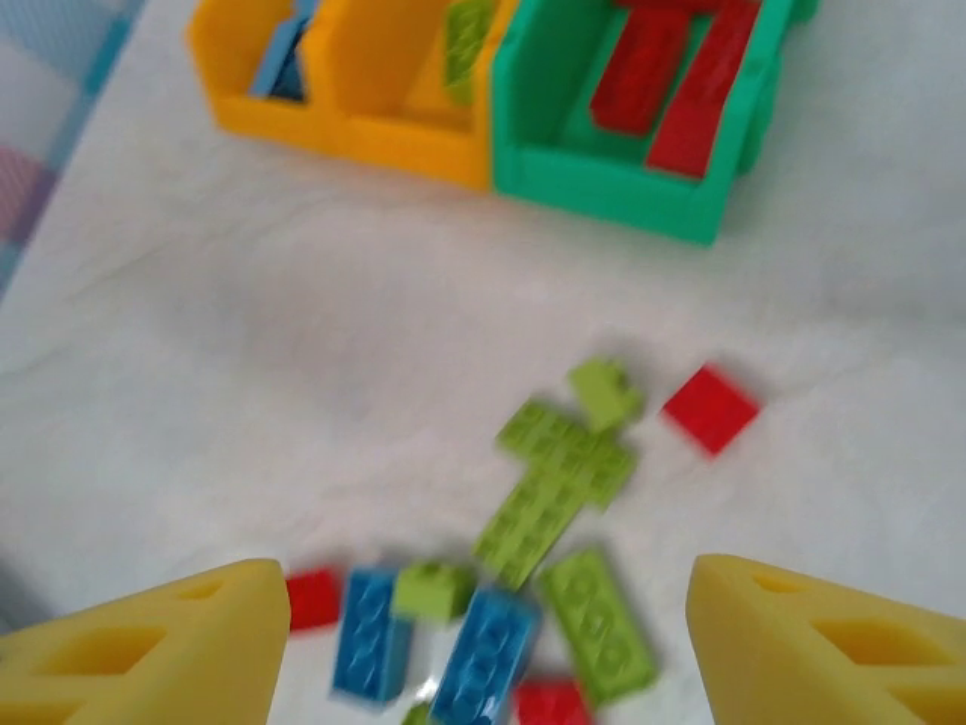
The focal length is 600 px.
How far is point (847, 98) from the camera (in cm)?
29.2
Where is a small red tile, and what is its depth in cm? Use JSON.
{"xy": [713, 408], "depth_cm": 26.6}
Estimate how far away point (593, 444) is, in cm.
28.6
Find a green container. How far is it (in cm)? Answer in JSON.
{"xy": [554, 159], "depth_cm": 29.5}
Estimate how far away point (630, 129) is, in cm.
31.9
